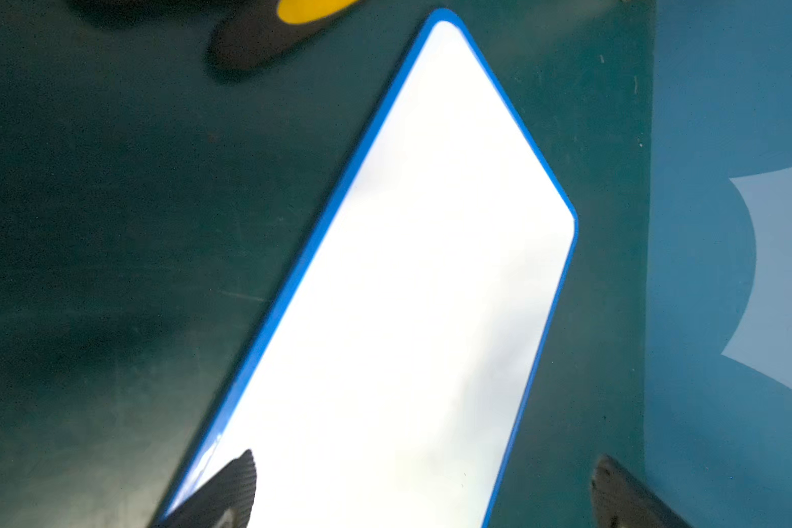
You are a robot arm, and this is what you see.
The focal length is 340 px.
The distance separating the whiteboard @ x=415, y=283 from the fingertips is 10 centimetres.
